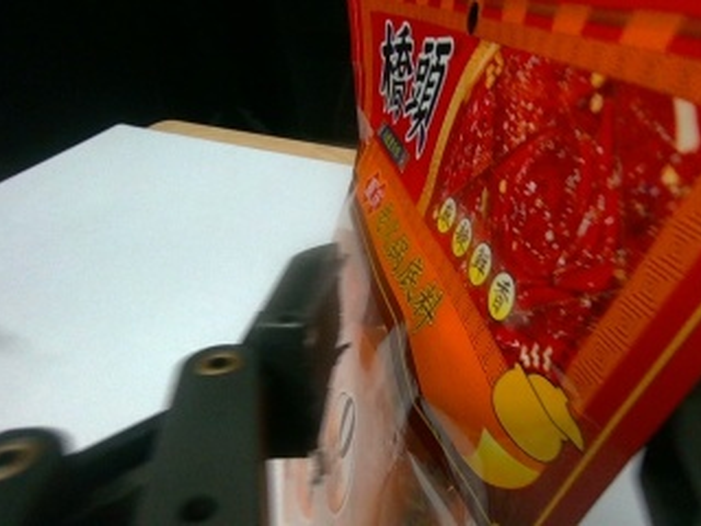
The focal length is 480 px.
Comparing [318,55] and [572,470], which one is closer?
[572,470]

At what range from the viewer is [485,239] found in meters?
0.07

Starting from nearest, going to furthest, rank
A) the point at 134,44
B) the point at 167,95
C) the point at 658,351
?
the point at 658,351
the point at 134,44
the point at 167,95

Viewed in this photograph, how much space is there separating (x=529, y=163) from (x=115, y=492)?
0.07 m

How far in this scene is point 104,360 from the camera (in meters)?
0.37

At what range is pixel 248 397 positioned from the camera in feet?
0.21

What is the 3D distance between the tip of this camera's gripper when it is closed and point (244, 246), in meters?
0.37

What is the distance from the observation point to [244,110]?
5.792 ft

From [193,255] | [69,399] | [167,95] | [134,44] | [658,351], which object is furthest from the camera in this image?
[167,95]

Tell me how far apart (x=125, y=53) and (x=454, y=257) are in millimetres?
1609

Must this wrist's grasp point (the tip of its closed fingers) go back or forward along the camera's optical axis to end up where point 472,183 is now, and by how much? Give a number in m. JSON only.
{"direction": "back", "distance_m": 0.033}

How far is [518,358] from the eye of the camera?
69mm

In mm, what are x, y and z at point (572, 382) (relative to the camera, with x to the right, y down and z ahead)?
(29, 16, 61)

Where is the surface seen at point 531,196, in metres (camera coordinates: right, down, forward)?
(0.025, -0.009, 0.065)

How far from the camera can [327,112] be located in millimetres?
1702

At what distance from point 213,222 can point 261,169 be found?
0.355 ft

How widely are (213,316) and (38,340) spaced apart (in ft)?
0.47

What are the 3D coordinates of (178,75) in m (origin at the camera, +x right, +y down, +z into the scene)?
(-0.558, -0.614, 1.596)

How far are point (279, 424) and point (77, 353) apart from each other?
0.36 meters

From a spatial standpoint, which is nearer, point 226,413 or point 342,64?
point 226,413

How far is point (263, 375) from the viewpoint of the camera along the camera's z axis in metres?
0.08

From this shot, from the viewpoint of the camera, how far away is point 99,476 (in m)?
0.07

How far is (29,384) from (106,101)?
1.24m

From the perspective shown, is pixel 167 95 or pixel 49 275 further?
pixel 167 95

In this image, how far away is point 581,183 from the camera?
2.24 inches

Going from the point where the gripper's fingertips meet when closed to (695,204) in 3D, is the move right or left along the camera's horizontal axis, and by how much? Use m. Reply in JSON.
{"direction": "right", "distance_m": 0.017}

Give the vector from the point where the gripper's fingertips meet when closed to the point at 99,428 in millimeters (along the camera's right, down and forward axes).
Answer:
(-181, 102, 212)
